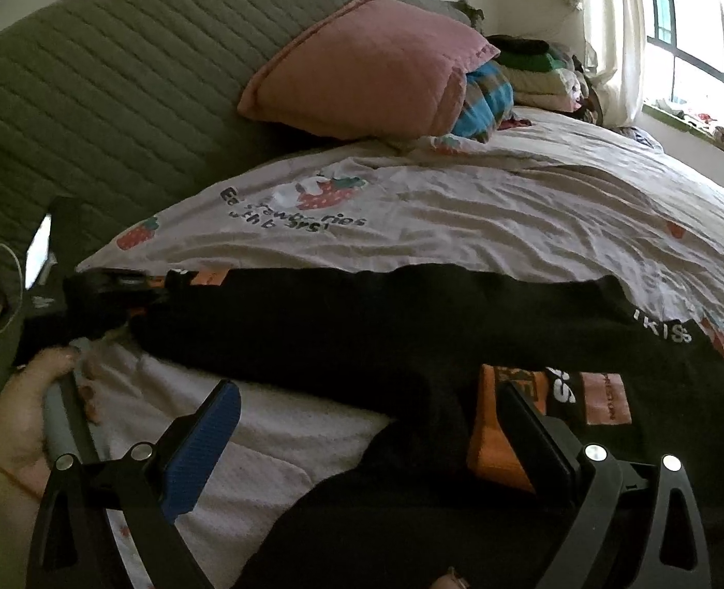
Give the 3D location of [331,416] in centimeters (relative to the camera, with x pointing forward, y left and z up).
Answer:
(19.4, 2.0, -7.8)

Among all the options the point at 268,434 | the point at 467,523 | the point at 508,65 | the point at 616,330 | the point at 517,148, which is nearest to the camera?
the point at 467,523

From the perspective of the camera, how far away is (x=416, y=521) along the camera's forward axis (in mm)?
122

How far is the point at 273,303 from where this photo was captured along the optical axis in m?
0.27

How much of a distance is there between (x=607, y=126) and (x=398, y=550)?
8.479 ft

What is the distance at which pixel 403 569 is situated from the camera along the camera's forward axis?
0.10m

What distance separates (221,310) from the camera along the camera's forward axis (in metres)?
0.27

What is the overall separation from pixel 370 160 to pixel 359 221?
0.666ft

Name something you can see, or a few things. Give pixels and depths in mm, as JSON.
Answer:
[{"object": "pink pillow", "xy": [371, 66], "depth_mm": 498}, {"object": "strawberry sheet", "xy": [501, 205], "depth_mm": 394}, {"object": "black garment", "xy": [371, 319], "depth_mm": 250}]

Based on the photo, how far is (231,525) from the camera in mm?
129

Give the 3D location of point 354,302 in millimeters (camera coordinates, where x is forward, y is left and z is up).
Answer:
(268, 7, -7)

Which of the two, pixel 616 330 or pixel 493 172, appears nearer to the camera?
pixel 616 330

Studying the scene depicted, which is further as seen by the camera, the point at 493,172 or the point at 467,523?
the point at 493,172

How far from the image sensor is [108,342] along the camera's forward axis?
23.9 cm

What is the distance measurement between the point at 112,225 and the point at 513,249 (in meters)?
0.64

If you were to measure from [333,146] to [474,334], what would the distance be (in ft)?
1.68

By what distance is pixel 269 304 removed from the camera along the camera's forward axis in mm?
273

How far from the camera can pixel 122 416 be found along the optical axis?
0.586 feet
